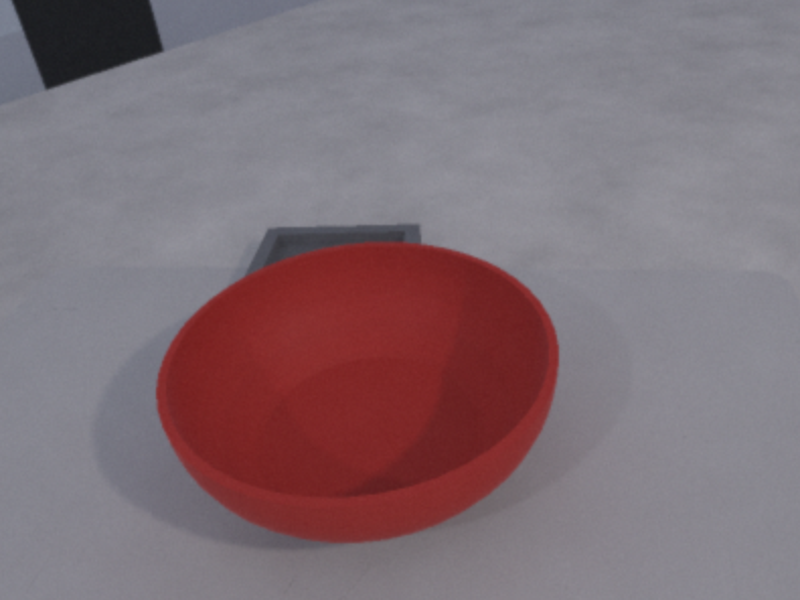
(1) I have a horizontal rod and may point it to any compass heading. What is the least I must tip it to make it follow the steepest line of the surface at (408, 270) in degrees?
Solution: 79
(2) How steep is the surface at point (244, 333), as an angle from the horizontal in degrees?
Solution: 67
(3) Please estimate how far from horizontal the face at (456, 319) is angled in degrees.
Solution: 54
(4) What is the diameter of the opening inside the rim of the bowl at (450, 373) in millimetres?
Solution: 144
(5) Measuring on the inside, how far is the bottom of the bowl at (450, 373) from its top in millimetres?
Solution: 46
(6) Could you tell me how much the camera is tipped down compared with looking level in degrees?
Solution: 35
